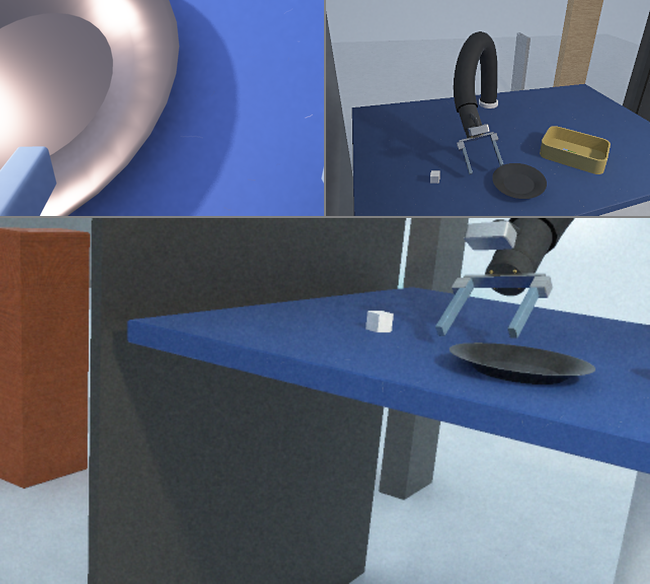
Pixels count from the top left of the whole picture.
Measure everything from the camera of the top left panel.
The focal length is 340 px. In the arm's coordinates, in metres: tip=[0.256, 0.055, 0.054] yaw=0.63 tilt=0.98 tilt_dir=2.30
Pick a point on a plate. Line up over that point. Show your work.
Plate: pixel (83, 86)
Going straight down, the gripper lands at: (199, 186)
Offset right in the image ≈ -0.055 m
Offset up in the image ≈ 0.052 m
Image right, in the arm's axes = (cos(yaw), sin(yaw)) = (cos(0.63), sin(0.63)) = (0.808, 0.589)
Image up, in the arm's axes = (-sin(yaw), cos(yaw)) = (-0.589, 0.808)
Move = offset right * image right + offset up * image up = -0.055 * (0.808, 0.589) + 0.052 * (-0.589, 0.808) = (-0.075, 0.010) m
New position = tip + move = (0.256, 0.055) + (-0.075, 0.010) = (0.181, 0.065) m
Length of the move = sqrt((-0.075)^2 + 0.010^2) = 0.076 m
Lined up already (within 0.02 m)? 0.076 >= 0.02, so no
